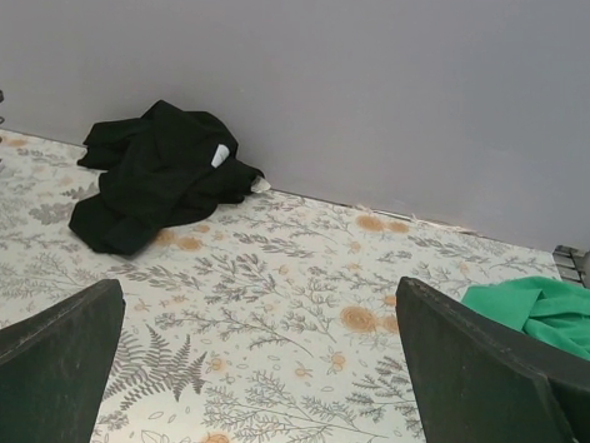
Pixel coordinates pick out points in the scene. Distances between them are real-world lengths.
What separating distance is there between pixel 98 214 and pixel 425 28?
471 millimetres

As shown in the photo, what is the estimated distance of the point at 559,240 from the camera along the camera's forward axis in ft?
2.369

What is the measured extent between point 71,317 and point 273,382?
355mm

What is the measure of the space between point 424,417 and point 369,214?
0.599 m

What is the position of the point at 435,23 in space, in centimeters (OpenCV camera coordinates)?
(17.3, -24.5, 61.9)

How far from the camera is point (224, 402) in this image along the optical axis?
0.413 metres

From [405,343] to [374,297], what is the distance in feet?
1.392

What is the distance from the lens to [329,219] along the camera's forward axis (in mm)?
692

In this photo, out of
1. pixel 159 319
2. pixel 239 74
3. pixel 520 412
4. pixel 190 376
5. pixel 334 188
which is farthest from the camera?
pixel 334 188

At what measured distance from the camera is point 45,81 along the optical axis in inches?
30.55

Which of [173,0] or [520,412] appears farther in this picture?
[173,0]

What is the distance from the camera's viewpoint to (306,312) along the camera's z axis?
52.4cm

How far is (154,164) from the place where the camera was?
25.31 inches

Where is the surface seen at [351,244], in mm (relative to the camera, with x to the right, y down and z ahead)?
(73, 30, 644)

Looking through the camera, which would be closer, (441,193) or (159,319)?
(159,319)

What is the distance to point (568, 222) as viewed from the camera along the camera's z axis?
70.5 cm

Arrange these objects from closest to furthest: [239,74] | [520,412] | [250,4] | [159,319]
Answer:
[520,412], [159,319], [250,4], [239,74]

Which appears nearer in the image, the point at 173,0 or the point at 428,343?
the point at 428,343

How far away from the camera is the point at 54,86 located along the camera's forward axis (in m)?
0.777

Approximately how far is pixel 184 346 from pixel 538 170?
51.9 cm

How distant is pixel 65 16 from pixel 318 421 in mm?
669

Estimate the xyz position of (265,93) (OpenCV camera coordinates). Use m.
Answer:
(-0.043, -0.184, 0.709)

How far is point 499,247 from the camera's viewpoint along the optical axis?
2.269 ft
